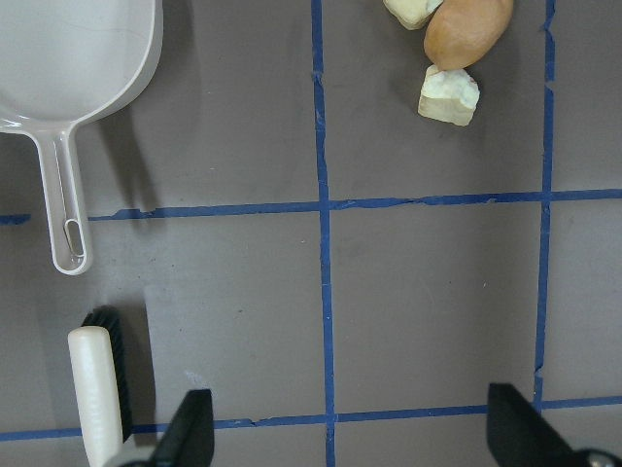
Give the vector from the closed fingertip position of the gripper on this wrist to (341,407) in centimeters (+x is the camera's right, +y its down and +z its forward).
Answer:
(2.0, 13.7, 34.6)

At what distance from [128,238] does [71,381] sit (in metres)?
0.172

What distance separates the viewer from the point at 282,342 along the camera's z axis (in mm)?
492

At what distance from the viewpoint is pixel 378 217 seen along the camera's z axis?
18.77 inches

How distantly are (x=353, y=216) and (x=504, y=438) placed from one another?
1.157 ft

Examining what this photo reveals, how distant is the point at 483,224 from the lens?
48.2 cm

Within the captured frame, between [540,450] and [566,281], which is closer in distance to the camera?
[540,450]

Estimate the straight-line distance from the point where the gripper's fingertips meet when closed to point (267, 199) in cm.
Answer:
32.8

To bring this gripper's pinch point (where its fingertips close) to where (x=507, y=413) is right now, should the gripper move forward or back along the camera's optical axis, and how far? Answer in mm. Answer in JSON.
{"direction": "back", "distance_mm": 30}

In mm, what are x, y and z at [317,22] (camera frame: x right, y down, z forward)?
(4, -208, 446)

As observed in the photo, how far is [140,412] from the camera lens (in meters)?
0.497

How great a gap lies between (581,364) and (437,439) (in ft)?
0.603

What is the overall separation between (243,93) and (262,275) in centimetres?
18.8

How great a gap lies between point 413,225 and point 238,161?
195 millimetres

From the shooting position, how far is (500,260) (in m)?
0.489

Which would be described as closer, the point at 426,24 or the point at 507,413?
the point at 507,413

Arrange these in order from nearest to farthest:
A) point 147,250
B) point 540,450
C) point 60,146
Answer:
point 540,450
point 60,146
point 147,250

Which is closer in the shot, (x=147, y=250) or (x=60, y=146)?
(x=60, y=146)

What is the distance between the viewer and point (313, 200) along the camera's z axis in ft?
1.547

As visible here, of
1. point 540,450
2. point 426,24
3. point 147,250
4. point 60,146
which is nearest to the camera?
point 540,450

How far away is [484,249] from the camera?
48.6 centimetres

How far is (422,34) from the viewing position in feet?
1.479

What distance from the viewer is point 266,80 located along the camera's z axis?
0.452 meters

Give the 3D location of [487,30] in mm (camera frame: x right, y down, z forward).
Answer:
(154, -179, 398)

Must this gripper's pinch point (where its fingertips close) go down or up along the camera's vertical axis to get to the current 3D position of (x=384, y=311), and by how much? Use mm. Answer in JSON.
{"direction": "down", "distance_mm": 28}

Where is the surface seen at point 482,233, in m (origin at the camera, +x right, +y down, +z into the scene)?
(0.181, 0.000, 0.484)

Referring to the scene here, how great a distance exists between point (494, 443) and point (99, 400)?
1.334 ft
